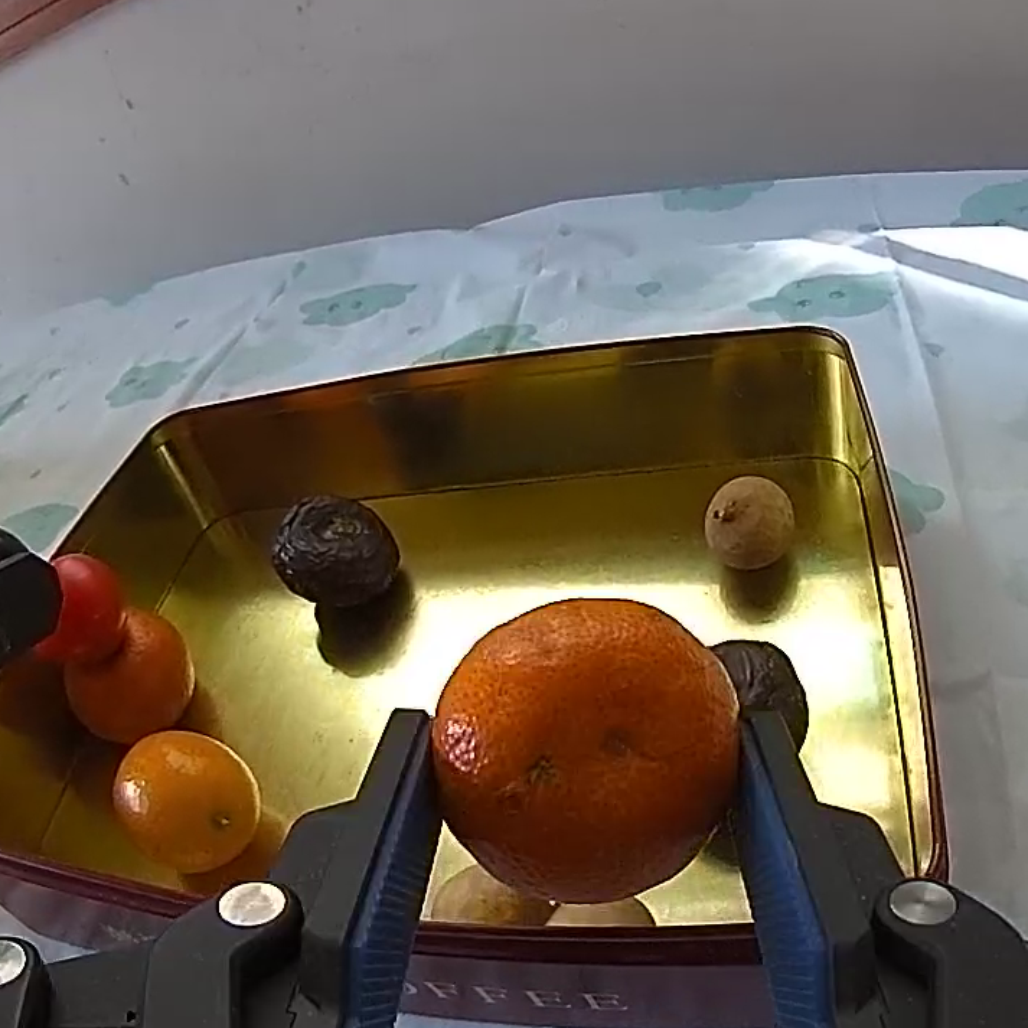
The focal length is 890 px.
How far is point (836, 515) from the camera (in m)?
0.254
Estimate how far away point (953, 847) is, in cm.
16.8
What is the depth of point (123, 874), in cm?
20.2
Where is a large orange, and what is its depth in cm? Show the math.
Position in the image: (586, 723)
Edge pixels: (433, 750), (736, 750)
Apparent size = 736 - 433 = 303 px
Real size: about 3.8 cm
Distance from the camera = focal length * real size / apparent size = 890 * 3.8 / 303 = 11.2 cm
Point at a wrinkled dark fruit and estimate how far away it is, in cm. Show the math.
Position in the image: (329, 552)
Edge pixels: (279, 528), (394, 578)
Apparent size = sqrt((394 - 279)^2 + (578 - 528)^2) = 125 px
Real size: about 3.8 cm
Distance from the camera = focal length * real size / apparent size = 890 * 3.8 / 125 = 27.1 cm
